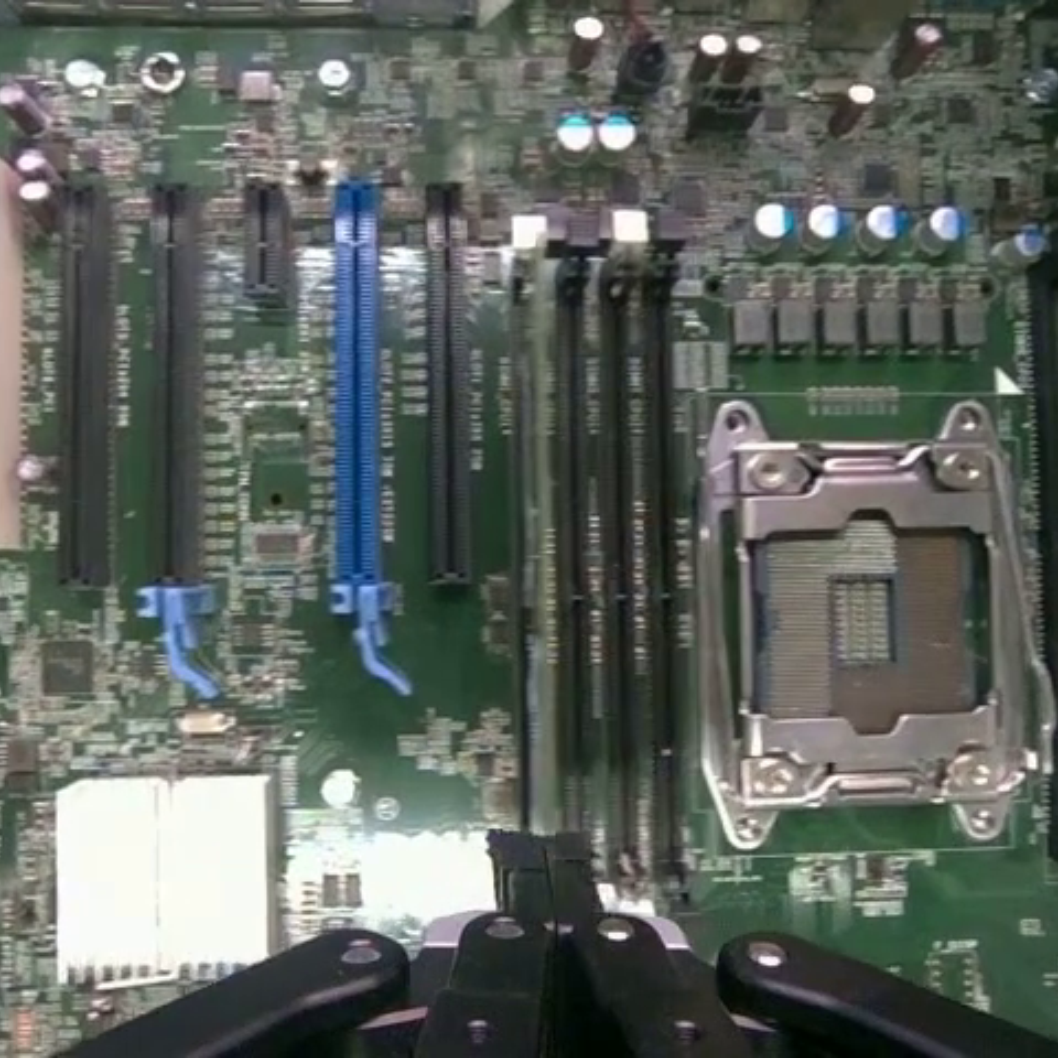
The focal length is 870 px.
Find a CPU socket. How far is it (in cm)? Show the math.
Location: (871, 673)
Edge pixels: (867, 444), (877, 803)
Apparent size = √((877 − 867)² + (803 − 444)²) = 359 px
Physical size ≈ 8.2 cm
Distance = focal length × physical size ÷ apparent size = 870 × 8.2 ÷ 359 = 19.9 cm
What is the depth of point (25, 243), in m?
0.20
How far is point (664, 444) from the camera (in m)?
0.20
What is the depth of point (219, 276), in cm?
20.1
